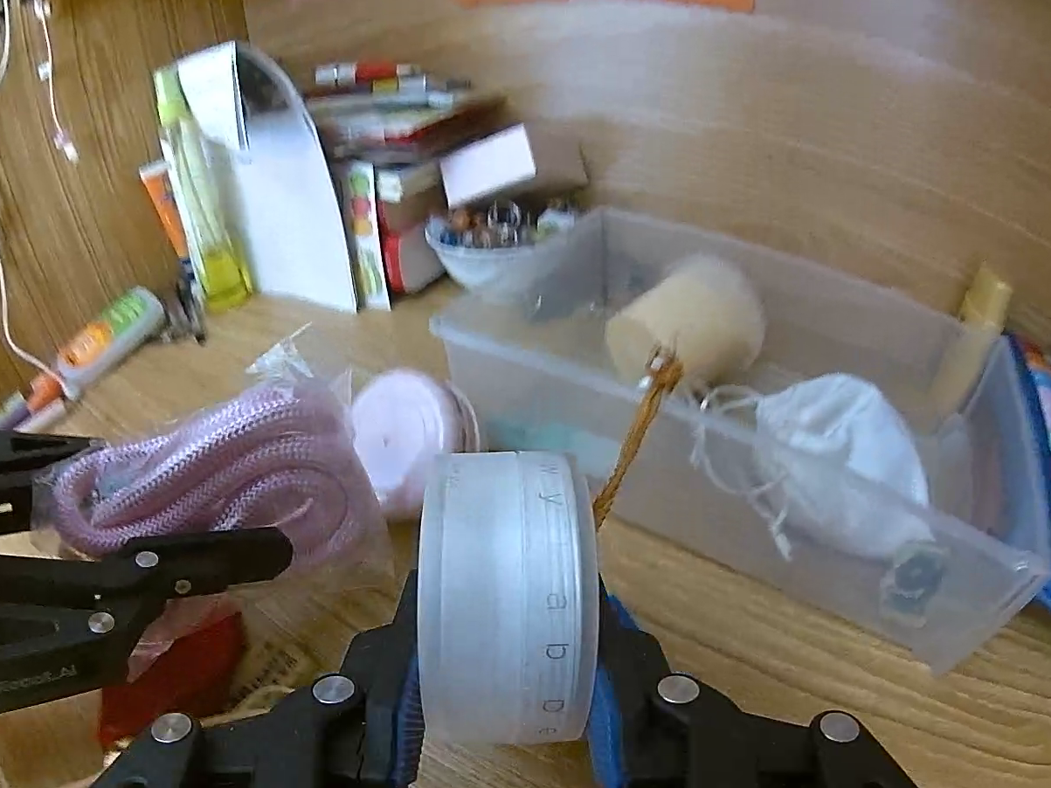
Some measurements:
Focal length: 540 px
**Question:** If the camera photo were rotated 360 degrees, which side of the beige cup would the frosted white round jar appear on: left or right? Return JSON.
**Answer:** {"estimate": "left"}

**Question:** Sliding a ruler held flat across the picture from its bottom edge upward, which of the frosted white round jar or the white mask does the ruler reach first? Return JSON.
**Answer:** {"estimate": "the frosted white round jar"}

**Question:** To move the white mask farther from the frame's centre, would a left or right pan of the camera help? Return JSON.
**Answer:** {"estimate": "left"}

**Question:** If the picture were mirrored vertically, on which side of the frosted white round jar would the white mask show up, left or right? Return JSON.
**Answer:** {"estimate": "right"}

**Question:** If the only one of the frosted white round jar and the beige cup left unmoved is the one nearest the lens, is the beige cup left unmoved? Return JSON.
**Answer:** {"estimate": "no"}

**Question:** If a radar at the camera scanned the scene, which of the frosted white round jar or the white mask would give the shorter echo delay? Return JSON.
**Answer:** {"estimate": "the frosted white round jar"}

